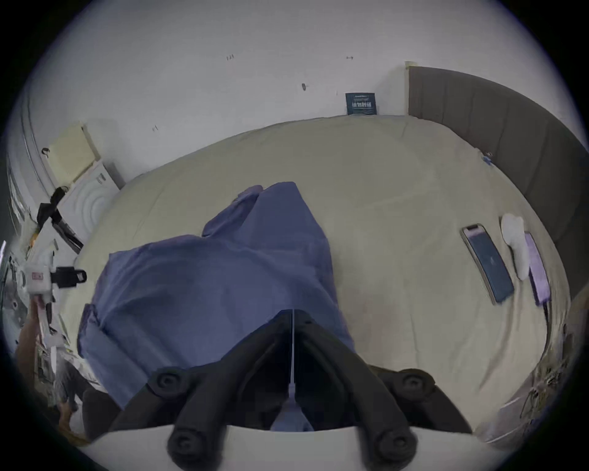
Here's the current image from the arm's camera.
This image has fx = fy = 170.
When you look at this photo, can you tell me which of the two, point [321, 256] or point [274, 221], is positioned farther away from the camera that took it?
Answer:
point [274, 221]
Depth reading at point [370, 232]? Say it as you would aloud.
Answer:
ten inches
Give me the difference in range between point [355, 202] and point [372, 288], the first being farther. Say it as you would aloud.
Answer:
four inches
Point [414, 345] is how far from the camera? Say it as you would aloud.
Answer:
six inches
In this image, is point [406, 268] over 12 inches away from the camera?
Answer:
no
